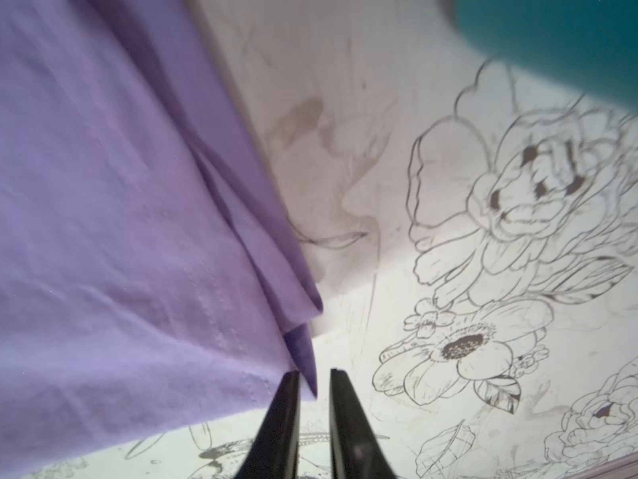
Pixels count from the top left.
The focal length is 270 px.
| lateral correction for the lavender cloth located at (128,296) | left |
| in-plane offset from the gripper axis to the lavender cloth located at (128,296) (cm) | left: 6.0; up: 3.3 |
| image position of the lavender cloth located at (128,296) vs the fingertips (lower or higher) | higher |
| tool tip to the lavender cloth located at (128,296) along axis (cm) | 0.6 |
